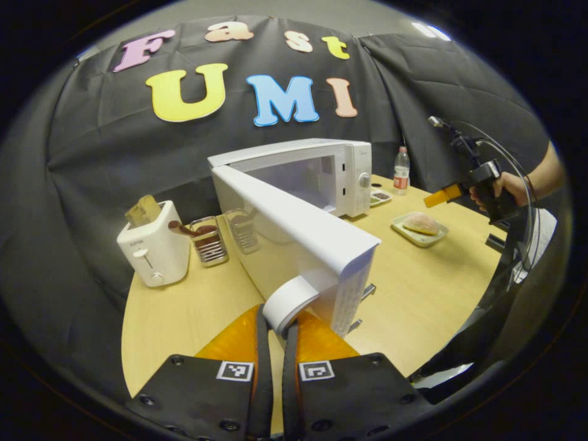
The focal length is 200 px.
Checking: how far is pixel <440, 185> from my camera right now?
Roughly 969 millimetres.

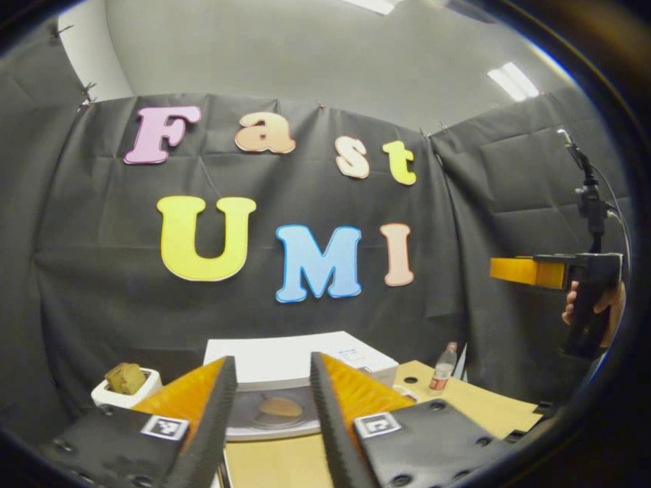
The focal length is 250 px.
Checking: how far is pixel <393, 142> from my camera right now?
Roughly 1234 millimetres.

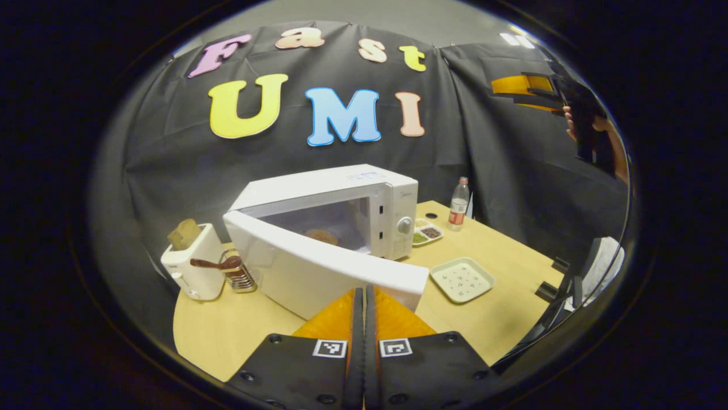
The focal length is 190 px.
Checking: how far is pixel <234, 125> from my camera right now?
Roughly 506 millimetres.

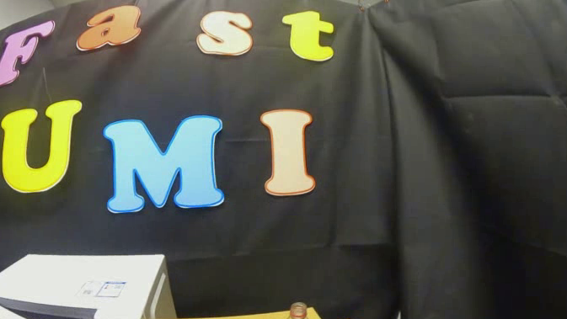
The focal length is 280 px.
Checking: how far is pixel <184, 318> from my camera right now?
Roughly 646 millimetres.

